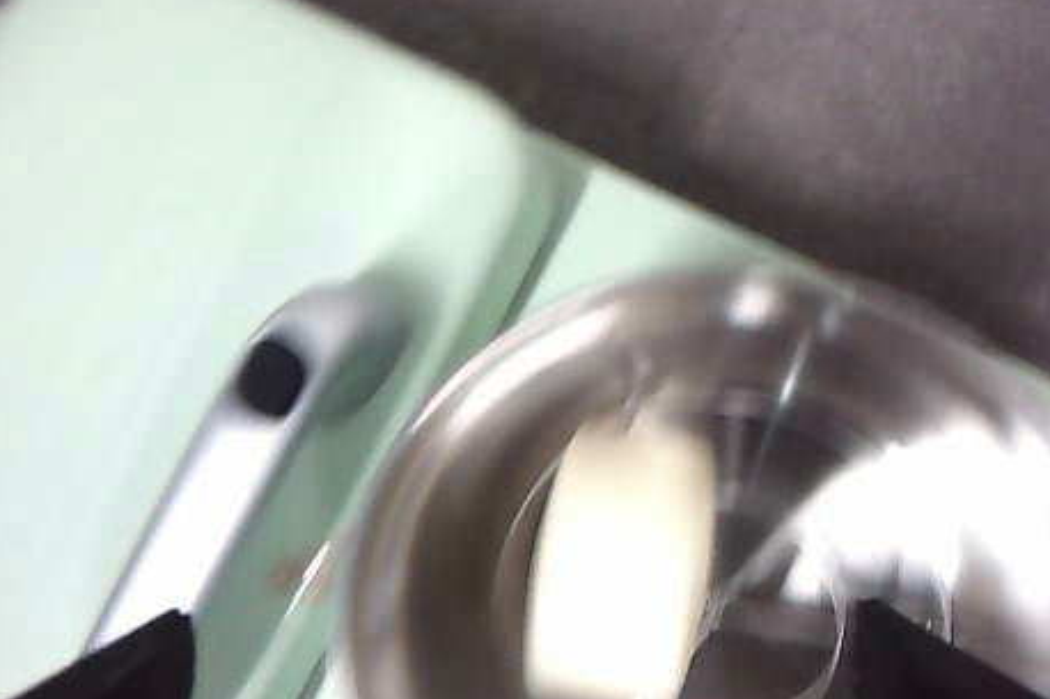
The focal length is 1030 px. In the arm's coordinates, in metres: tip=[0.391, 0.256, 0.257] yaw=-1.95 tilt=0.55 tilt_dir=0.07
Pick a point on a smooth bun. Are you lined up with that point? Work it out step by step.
Smooth bun: at (615, 560)
Where the gripper would land: (638, 587)
Offset right in the picture ≈ -0.004 m
Offset up in the picture ≈ 0.006 m
Picture right, in the arm's axes = (cos(yaw), sin(yaw)) = (cos(-1.95), sin(-1.95)) = (-0.370, -0.929)
Picture up, in the arm's axes = (-sin(yaw), cos(yaw)) = (0.929, -0.370)
Move = offset right · picture right + offset up · picture up = -0.004 · (-0.370, -0.929) + 0.006 · (0.929, -0.370) = (0.007, 0.001) m
Target = tip + move = (0.391, 0.256) + (0.007, 0.001) = (0.398, 0.257) m
Length of the move = √(0.007² + 0.001²) = 0.007 m
Lined up (within 0.02 m)? 0.007 < 0.02, so yes
